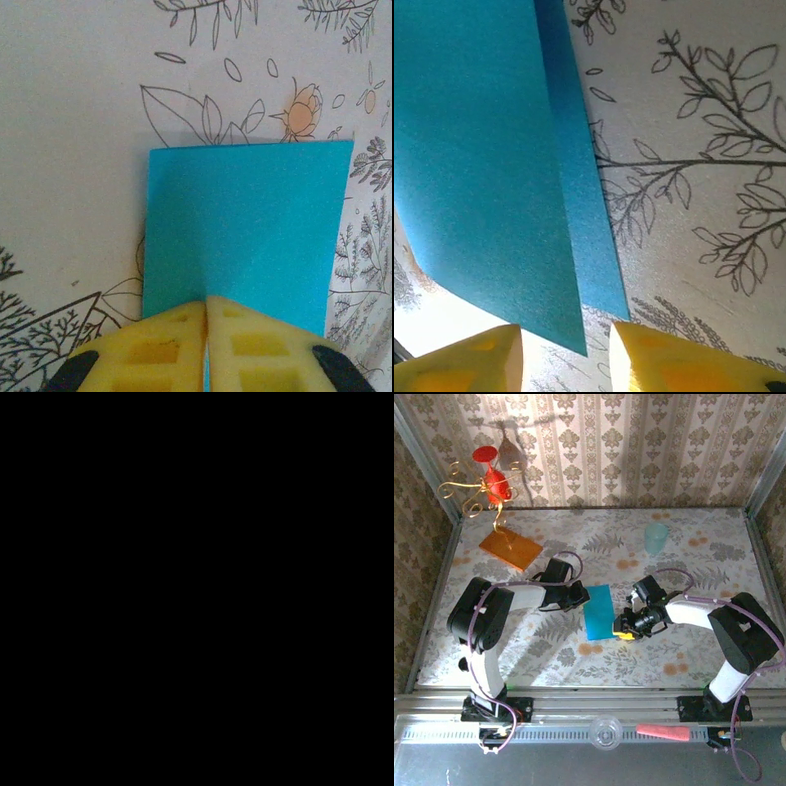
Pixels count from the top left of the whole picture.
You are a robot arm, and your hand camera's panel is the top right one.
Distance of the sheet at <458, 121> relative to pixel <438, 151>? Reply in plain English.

Going straight from pixel <438, 151> to the sheet at <458, 121> covers 1.9 centimetres.

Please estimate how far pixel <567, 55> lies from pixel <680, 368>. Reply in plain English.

Straight-line distance, pixel <567, 55> to pixel <680, 368>: 6.1 centimetres.

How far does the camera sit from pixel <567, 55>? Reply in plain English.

Seen from the camera, pixel <567, 55> lies at a depth of 7.4 centimetres.

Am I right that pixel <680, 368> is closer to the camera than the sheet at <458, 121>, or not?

Yes

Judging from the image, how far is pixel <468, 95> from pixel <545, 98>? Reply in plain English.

A string stretched from pixel <468, 95> to pixel <545, 98> would measure 2.5 centimetres.

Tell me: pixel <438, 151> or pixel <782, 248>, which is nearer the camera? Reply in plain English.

Looking at pixel <438, 151> and pixel <782, 248>, the camera sits closer to pixel <782, 248>.

